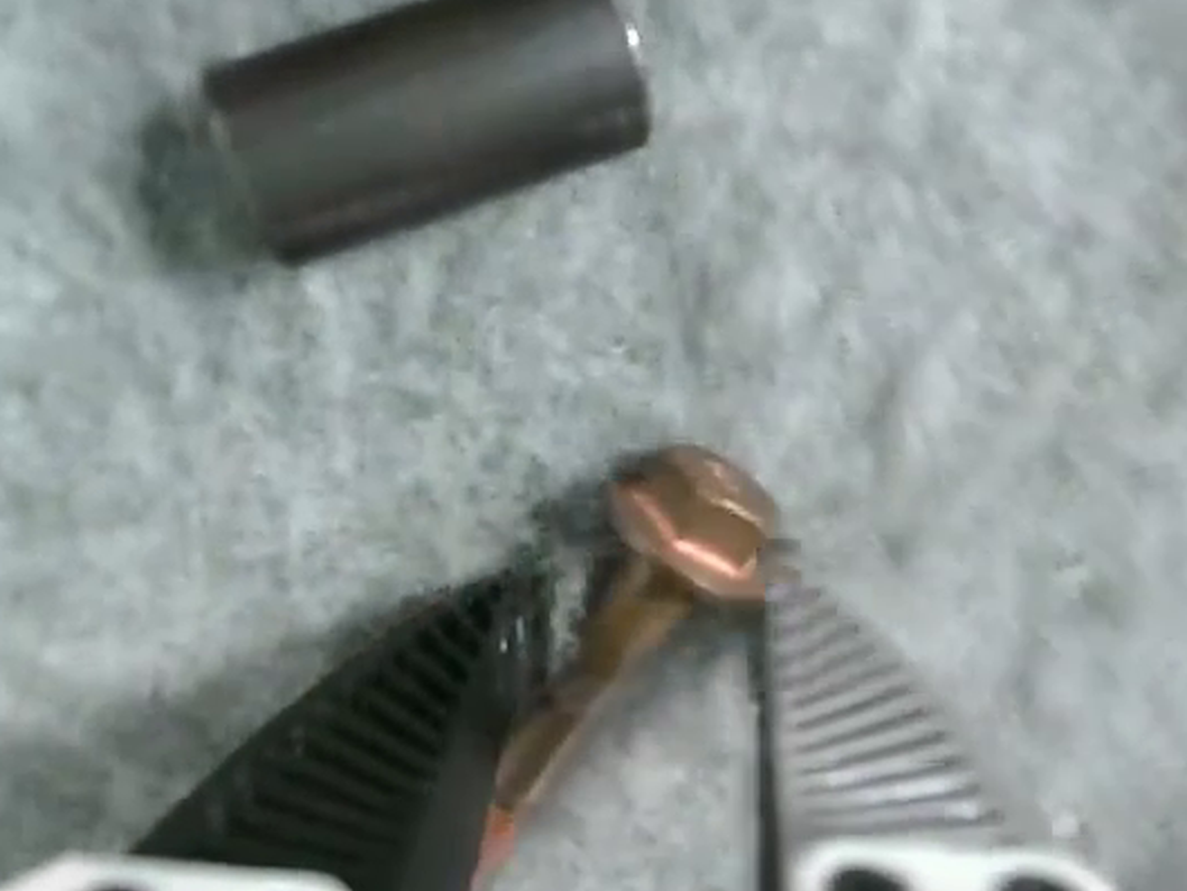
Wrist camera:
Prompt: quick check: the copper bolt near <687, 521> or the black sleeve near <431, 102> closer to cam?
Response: black sleeve

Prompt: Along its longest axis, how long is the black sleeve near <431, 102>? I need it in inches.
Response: 1.4

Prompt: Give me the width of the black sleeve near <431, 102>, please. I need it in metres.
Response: 0.017

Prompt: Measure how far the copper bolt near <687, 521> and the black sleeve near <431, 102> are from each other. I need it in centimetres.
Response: 4.9

